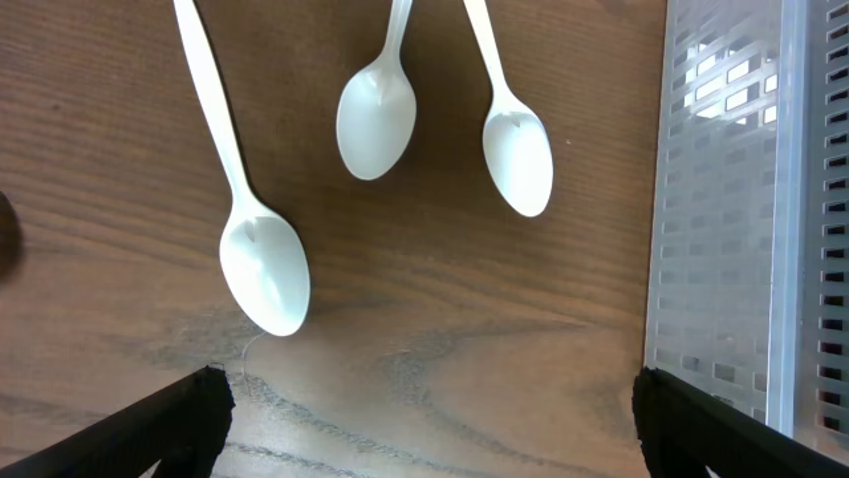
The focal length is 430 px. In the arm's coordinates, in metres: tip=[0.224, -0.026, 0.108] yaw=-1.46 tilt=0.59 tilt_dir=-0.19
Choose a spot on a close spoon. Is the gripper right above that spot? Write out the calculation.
Close spoon: pixel (376, 113)
Where the gripper would land: (377, 332)
Offset right in the picture ~ -0.004 m
Offset up in the picture ~ 0.105 m
Picture right, in the arm's axes = (cos(yaw), sin(yaw)) = (cos(-1.46), sin(-1.46)) = (0.111, -0.994)
Picture up, in the arm's axes = (-sin(yaw), cos(yaw)) = (0.994, 0.111)
Move = offset right * picture right + offset up * picture up = -0.004 * (0.111, -0.994) + 0.105 * (0.994, 0.111) = (0.104, 0.016) m
New position = tip + move = (0.224, -0.026) + (0.104, 0.016) = (0.328, -0.010) m
Distance to move = sqrt(0.104**2 + 0.016**2) = 0.105 m
Lined up (within 0.02 m)? 0.105 >= 0.02, so no
